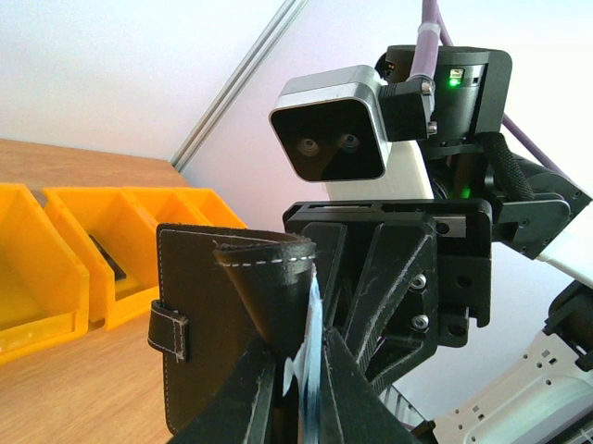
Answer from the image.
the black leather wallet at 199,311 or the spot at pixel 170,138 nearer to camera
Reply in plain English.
Between the black leather wallet at 199,311 and the spot at pixel 170,138, the lens is nearest to the black leather wallet at 199,311.
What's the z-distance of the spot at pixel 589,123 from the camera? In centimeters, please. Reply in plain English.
The estimated depth of the spot at pixel 589,123 from the camera is 64.0 centimeters.
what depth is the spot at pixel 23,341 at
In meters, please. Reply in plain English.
The z-distance from the camera to the spot at pixel 23,341 is 0.322 meters.
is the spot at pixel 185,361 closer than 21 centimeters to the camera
yep
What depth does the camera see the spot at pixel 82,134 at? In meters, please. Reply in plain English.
The camera is separated from the spot at pixel 82,134 by 0.672 meters.
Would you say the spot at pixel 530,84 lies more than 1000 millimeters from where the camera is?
nope
